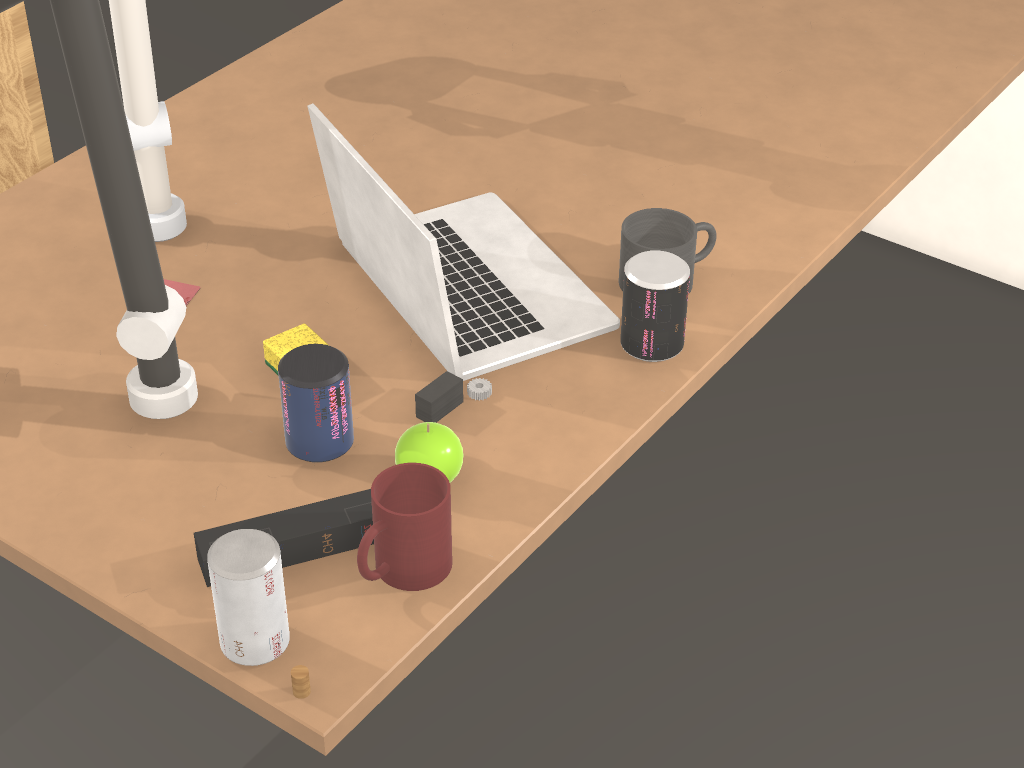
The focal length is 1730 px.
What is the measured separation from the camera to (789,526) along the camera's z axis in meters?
2.702

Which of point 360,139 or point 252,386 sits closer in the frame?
point 252,386

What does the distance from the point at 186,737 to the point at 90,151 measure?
973 millimetres

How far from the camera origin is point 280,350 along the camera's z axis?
194.6cm

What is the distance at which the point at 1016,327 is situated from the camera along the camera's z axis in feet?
10.199

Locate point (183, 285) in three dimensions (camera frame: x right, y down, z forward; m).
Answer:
(-0.400, -0.120, 2.100)

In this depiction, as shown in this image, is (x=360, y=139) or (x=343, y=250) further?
(x=360, y=139)

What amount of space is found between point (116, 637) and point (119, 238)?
923 mm

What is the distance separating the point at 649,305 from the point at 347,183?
38.6cm

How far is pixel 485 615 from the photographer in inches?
100.45

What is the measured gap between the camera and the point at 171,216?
2159mm

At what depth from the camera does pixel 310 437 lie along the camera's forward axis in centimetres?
182.2

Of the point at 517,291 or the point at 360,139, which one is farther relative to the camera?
the point at 360,139

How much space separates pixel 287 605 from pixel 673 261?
59.9 cm

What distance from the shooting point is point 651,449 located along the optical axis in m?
2.844

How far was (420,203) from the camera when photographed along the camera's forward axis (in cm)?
224.5

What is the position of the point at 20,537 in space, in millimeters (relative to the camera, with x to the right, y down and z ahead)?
(-501, 156, 1758)
